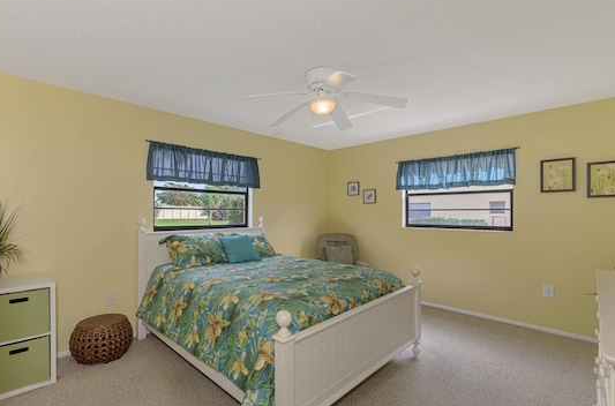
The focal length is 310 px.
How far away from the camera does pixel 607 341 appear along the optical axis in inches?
36.5

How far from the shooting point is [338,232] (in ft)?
17.4

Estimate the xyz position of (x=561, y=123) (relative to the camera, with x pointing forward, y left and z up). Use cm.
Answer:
(342, -263, 82)

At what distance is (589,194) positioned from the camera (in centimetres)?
328

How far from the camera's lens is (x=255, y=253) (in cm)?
343

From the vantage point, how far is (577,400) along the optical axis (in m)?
2.25

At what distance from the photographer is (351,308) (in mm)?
2212

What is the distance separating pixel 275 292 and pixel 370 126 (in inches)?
105

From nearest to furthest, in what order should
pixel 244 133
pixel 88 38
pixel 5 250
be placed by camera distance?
pixel 88 38
pixel 5 250
pixel 244 133

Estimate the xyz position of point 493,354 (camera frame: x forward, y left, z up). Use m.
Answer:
(2.90, -1.68, -1.38)

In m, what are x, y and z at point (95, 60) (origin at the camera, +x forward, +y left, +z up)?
(2.16, 1.56, 1.04)

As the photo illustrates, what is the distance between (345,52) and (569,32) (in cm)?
135

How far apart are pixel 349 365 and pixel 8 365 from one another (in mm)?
2392

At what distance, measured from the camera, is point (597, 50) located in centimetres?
225

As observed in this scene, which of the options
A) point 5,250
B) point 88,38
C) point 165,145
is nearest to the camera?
point 88,38

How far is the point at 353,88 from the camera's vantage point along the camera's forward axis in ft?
8.98

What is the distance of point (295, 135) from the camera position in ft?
14.5

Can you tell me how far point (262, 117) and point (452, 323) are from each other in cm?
325

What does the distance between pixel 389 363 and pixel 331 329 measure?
1098 mm

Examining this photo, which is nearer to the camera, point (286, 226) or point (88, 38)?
point (88, 38)

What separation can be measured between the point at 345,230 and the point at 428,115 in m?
2.27

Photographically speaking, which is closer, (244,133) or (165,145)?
(165,145)

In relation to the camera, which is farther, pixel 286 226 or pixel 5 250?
pixel 286 226
